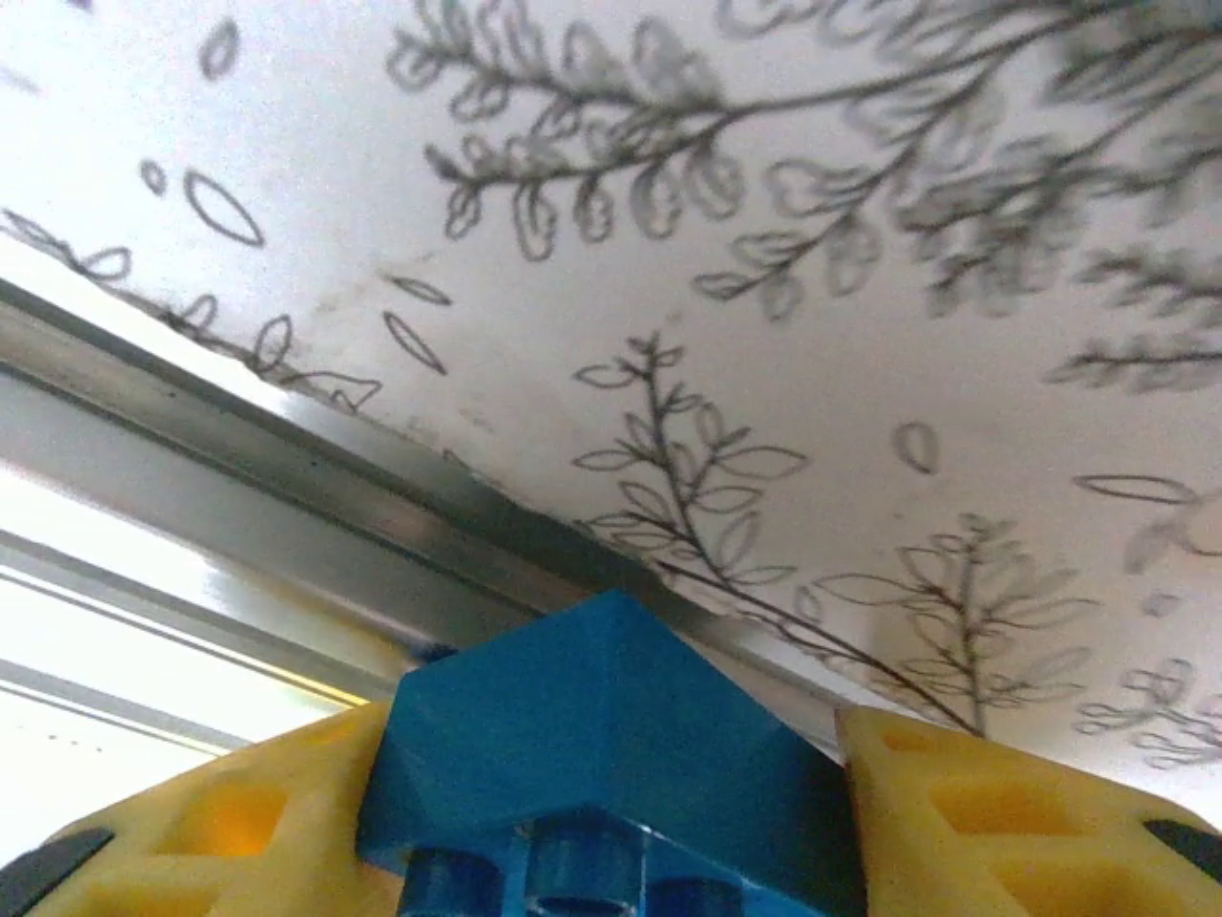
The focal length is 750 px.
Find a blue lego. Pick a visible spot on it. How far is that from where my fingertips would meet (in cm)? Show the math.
Where the fingertips would meet: pixel (626, 742), depth ≈ 9.3 cm
Blue lego: pixel (569, 765), depth ≈ 6.2 cm
Forward = object depth − fingertip depth = 6.2 − 9.3 = -3.1 cm
Right of the fingertips ≈ -0.5 cm
Down from the fingertips ≈ -1.0 cm
Straight-line distance = √(forward² + right² + down²) = √((-3.1)² + (-0.5)² + (-1.0)²) = 3.3 cm
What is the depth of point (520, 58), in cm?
3.6
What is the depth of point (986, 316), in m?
0.045
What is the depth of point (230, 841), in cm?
7.0
